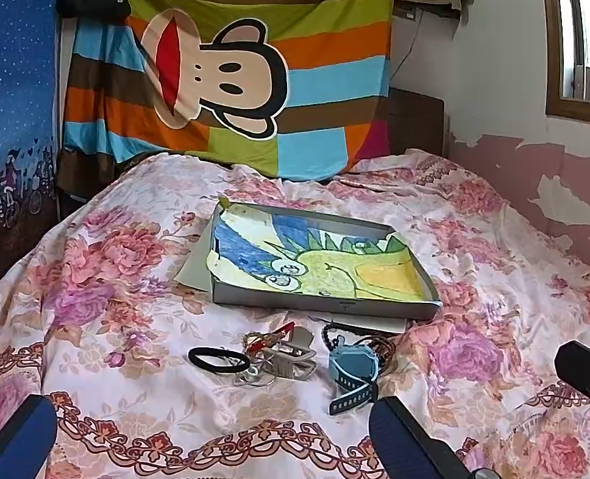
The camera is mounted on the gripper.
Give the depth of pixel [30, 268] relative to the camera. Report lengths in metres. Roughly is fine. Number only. 0.46
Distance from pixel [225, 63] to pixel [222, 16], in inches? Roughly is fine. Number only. 10
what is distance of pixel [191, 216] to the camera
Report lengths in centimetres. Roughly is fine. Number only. 67
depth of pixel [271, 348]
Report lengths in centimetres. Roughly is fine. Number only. 40
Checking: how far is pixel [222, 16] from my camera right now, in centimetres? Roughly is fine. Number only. 158
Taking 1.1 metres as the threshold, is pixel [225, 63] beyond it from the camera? Yes
